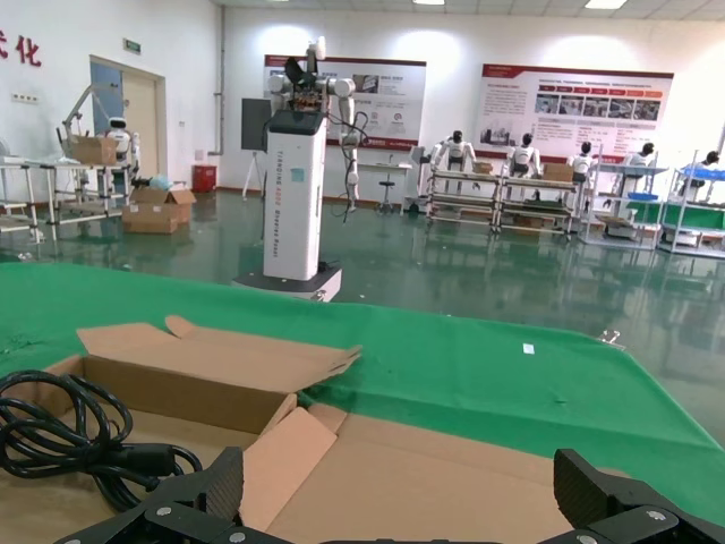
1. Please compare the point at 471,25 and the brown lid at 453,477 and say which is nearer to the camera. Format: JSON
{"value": "brown lid at 453,477"}
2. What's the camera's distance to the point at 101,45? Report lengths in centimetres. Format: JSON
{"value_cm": 519.4}
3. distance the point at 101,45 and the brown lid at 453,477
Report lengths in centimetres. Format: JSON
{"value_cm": 644.9}
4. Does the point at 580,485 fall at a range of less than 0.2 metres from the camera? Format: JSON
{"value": true}
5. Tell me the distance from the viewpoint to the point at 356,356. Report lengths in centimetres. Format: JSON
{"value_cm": 56.5}
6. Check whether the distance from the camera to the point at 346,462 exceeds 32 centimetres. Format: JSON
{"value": true}
